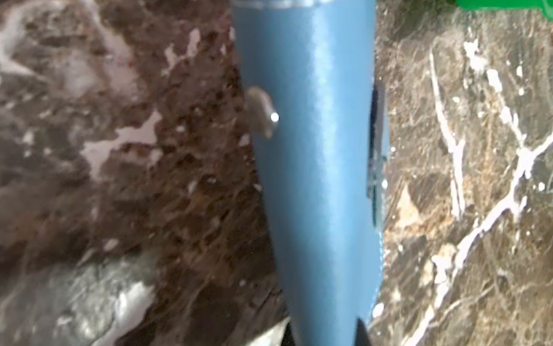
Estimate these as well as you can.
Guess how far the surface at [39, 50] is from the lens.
approx. 9.6 centimeters
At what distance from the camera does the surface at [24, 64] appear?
approx. 9.5 centimeters
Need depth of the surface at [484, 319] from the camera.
approx. 21.4 centimeters
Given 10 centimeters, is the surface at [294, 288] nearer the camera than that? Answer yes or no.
yes
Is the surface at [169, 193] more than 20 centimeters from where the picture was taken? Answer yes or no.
no
